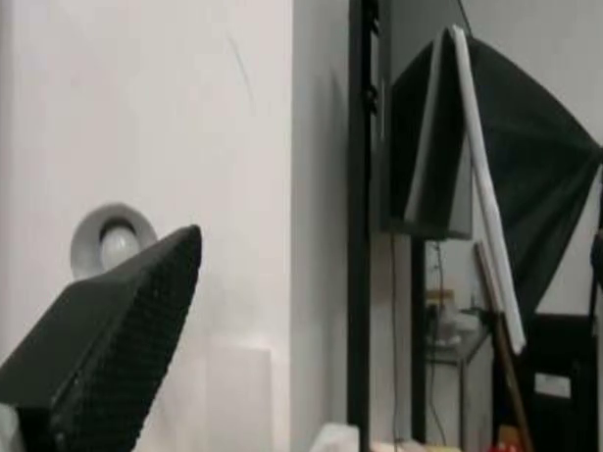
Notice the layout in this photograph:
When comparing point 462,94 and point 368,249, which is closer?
point 368,249

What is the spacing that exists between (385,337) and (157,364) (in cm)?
112.1

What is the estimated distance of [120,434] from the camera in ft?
0.282

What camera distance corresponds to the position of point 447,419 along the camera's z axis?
1.719m

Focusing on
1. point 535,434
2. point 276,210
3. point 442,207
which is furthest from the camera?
point 535,434

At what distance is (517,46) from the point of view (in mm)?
2366

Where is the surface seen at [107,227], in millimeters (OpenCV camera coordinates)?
(-292, 2, 762)

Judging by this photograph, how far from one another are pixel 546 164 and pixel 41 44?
1.298 metres

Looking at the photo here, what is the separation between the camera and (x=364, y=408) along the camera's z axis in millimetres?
985

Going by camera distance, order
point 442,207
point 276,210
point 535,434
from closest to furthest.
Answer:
point 276,210, point 442,207, point 535,434

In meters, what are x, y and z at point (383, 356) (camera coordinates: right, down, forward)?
(0.207, 0.243, 1.168)

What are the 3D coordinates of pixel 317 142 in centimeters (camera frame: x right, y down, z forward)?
(3.6, -12.9, 99.2)

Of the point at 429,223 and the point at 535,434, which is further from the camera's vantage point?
the point at 535,434

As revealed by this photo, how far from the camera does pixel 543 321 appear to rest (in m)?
2.278

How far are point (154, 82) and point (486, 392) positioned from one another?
2.018 meters

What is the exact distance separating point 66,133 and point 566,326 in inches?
86.34

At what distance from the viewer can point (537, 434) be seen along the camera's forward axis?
2333mm

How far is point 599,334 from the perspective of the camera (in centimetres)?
216.7

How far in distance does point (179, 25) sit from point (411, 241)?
745 mm

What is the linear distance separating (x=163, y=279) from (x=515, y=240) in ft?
3.981

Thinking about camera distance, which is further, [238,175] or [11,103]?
[11,103]

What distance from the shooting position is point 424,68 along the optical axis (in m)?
0.961

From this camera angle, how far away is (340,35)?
3.564ft
